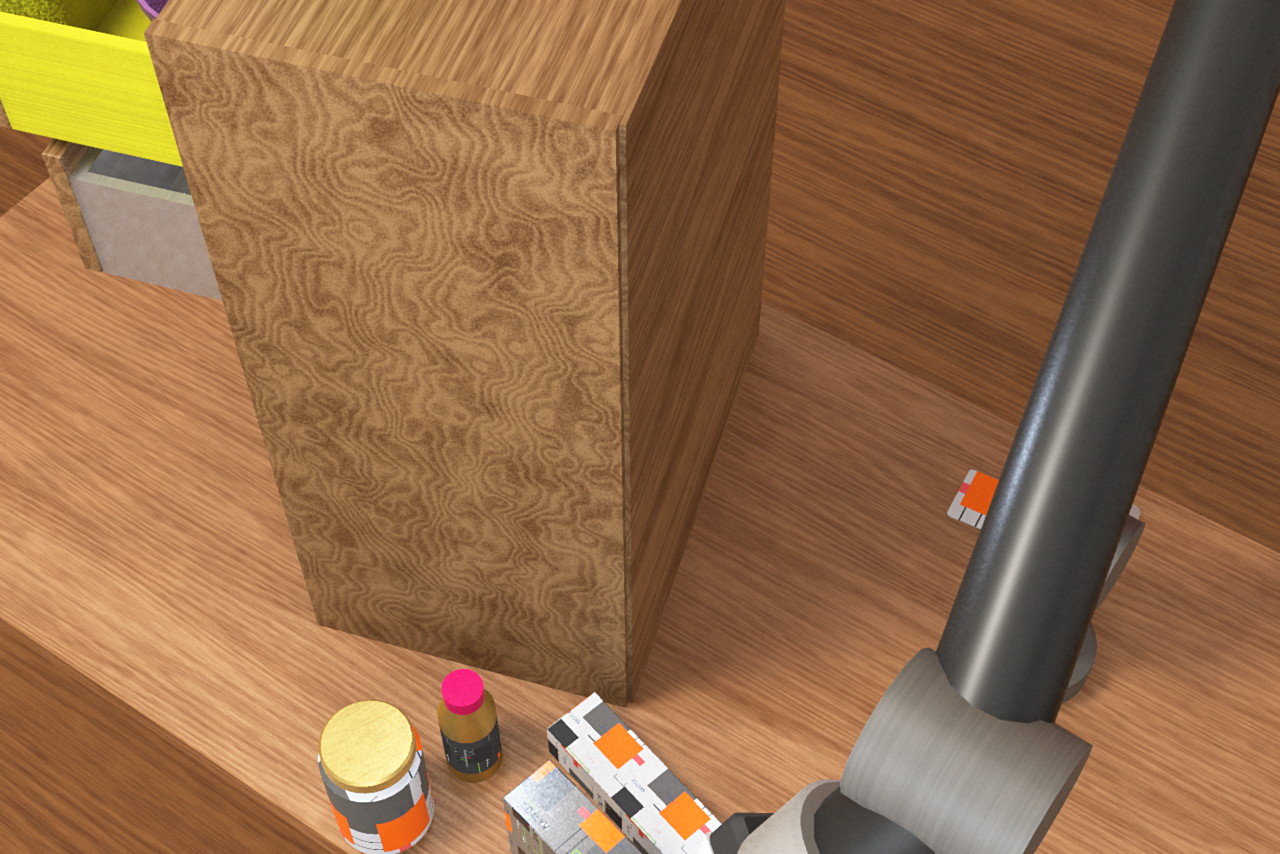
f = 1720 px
At what distance from the camera does the spot at (634, 775) appear?
1.26 m
Please tell me the depth of the spot at (447, 730) as seen from the camera.
1.24 m
Under 0.7 m from the camera, the jar near (376, 777)?
nope
Tell me how far into the scene the spot at (545, 588) sits, measured from the camera.
1.23 m
